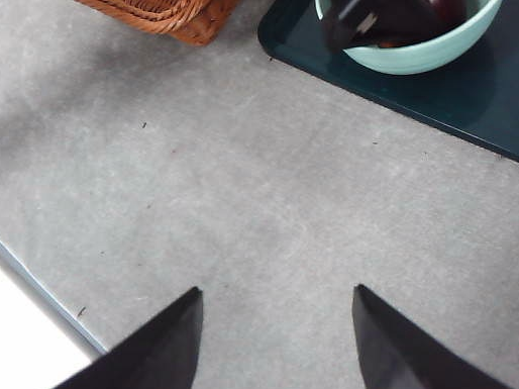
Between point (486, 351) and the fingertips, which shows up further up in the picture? the fingertips
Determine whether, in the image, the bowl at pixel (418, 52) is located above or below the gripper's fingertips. above
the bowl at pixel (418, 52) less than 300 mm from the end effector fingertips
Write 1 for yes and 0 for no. 1
